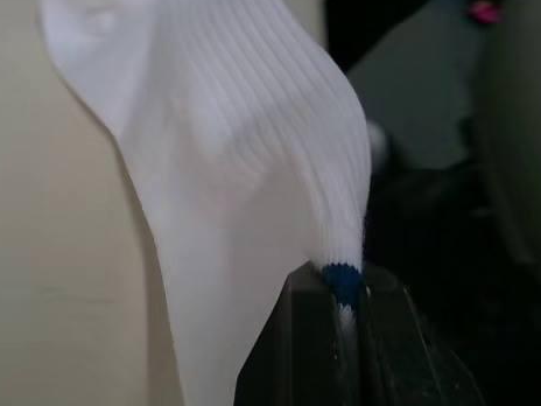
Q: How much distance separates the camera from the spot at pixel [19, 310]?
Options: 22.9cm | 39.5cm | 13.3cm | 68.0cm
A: 13.3cm
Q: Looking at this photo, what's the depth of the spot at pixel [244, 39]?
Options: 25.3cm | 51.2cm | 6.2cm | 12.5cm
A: 12.5cm
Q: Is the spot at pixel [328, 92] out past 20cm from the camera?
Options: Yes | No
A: No
